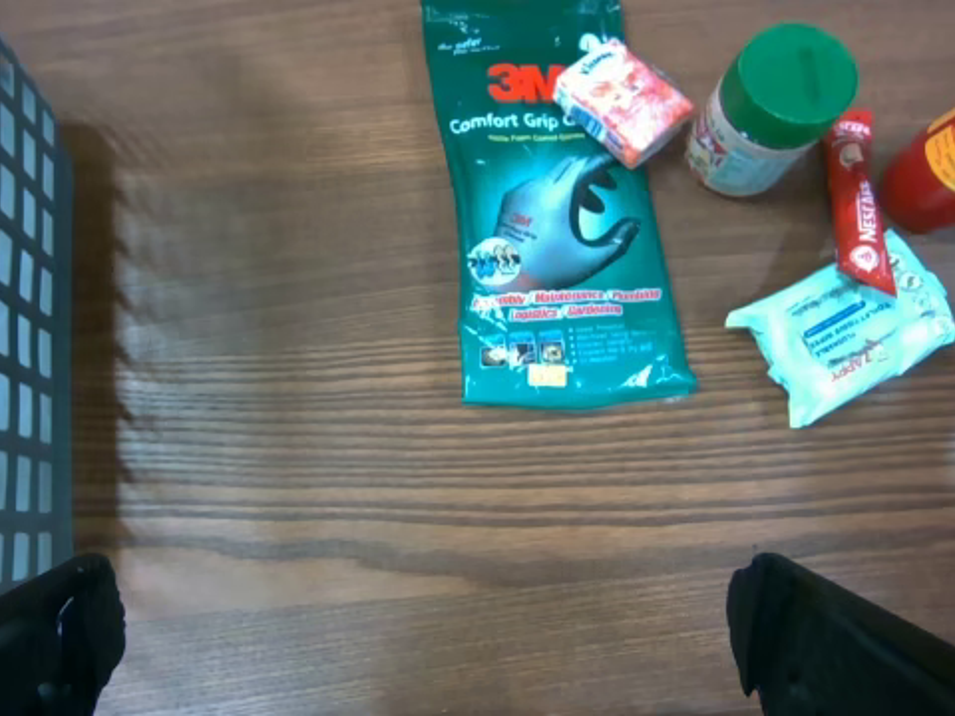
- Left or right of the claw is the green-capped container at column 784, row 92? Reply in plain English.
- Looks like right.
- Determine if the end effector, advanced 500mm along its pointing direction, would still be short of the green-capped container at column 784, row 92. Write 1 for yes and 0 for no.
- 0
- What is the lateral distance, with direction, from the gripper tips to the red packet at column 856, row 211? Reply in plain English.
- My estimate is 251mm right.
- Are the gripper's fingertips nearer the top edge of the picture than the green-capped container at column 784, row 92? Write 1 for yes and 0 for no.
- 0.
